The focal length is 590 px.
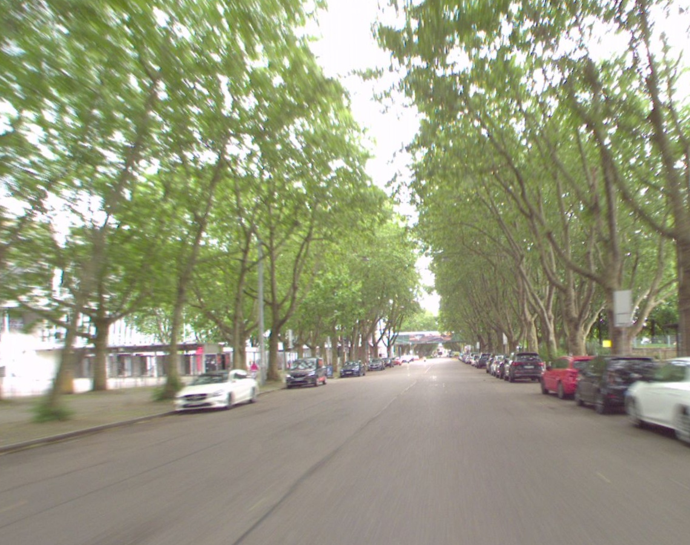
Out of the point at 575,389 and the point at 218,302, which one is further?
the point at 218,302

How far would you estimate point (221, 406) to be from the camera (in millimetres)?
20781

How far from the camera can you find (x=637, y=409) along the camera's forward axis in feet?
35.4

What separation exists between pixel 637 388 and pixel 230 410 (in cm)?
1417

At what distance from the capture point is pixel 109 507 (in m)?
6.68

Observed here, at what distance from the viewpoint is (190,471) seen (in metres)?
8.56

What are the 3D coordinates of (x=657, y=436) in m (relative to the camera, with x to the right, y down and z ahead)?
(5.54, 2.83, 9.39)

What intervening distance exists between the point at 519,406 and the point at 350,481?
1020 centimetres

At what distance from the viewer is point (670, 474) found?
630cm

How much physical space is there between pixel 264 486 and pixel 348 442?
11.8 ft

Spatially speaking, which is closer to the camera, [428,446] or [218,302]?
[428,446]

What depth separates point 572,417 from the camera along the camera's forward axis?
12661 mm

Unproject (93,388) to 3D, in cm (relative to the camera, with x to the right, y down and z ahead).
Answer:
(-1282, 619, 3275)

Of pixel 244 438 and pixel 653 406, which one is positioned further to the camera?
pixel 244 438

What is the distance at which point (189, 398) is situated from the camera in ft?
68.1

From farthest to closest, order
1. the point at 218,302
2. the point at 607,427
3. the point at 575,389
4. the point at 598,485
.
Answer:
1. the point at 218,302
2. the point at 575,389
3. the point at 607,427
4. the point at 598,485

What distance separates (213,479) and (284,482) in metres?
1.11

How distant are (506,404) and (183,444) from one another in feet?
30.1

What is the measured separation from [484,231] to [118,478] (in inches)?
1570

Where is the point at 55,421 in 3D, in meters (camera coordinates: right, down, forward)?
(-8.05, 4.30, 17.86)

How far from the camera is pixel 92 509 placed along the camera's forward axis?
6.63m

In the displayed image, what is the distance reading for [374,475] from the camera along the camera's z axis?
7.25 metres

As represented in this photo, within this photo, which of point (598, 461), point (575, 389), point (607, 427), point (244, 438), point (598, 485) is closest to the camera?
point (598, 485)
